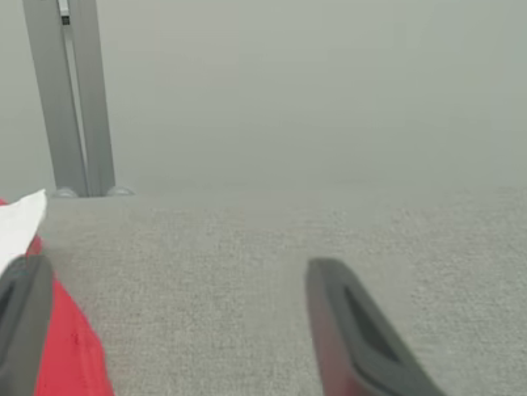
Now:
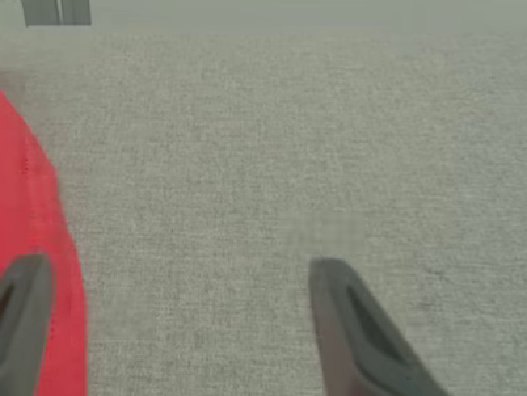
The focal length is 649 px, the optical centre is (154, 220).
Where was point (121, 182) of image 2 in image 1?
[155, 350]
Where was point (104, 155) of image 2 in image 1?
[139, 325]
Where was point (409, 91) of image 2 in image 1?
[397, 254]
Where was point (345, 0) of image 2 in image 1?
[342, 153]
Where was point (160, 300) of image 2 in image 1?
out of view
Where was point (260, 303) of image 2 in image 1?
out of view
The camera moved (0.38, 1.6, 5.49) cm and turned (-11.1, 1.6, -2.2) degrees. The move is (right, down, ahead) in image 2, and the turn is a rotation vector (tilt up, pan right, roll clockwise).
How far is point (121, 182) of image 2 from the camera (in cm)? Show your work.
In image 1: (155, 350)
Lens distortion: small
Without the rotation = (155, 350) rotated by (11.1, -1.6, 2.2) degrees = (134, 222)
Disparity in y = 222 - 182 = 40 px
Pixels from centre = 222 - 220 = 2 px
Depth = (focal length * move down - pixels from centre * move ahead) / disparity = (649 * 1.6 - 2 * 5.49) / 40 = (1038.4 - 10.98) / 40 = 1027.42 / 40 = 25.7 cm
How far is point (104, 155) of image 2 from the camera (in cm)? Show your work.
In image 1: (139, 325)
Lens distortion: small
Without the rotation = (139, 325) rotated by (11.1, -1.6, 2.2) degrees = (120, 197)
Disparity in y = 197 - 155 = 42 px
Pixels from centre = 197 - 220 = -23 px
Depth = (focal length * move down - pixels from centre * move ahead) / disparity = (649 * 1.6 - (-23) * 5.49) / 42 = (1038.4 - (-126.27)) / 42 = 1164.67 / 42 = 27.7 cm
